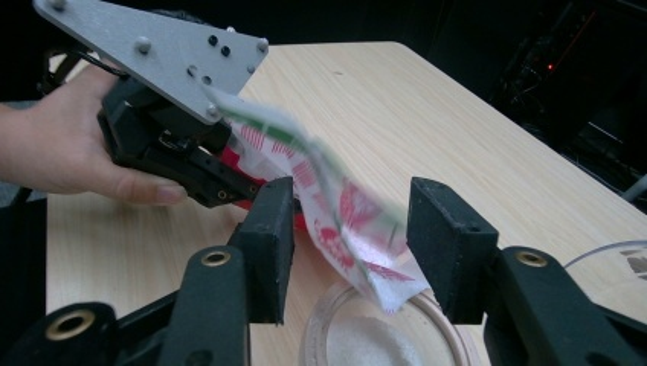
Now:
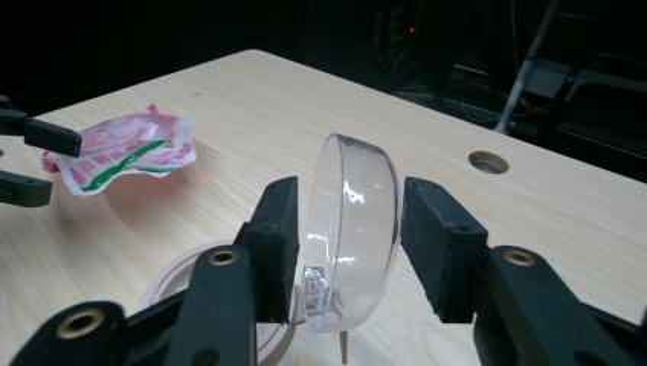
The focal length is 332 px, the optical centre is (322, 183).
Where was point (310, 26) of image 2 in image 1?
[445, 32]
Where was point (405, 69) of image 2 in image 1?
[525, 105]
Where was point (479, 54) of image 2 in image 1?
[620, 116]
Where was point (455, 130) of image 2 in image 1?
[613, 209]
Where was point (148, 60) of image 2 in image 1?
[282, 19]
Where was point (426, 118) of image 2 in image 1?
[579, 182]
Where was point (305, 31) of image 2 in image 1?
[438, 35]
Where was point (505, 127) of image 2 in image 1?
hidden
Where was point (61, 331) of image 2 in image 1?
on the gripper
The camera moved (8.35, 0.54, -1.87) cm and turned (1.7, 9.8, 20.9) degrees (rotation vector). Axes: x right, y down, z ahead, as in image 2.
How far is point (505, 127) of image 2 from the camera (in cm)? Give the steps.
Same point in image 1: hidden, so can't triangulate
Depth ≈ 154.2 cm
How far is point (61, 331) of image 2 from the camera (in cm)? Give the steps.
Same point in image 1: it moves with the camera, so can't triangulate
Depth ≈ 5.3 cm
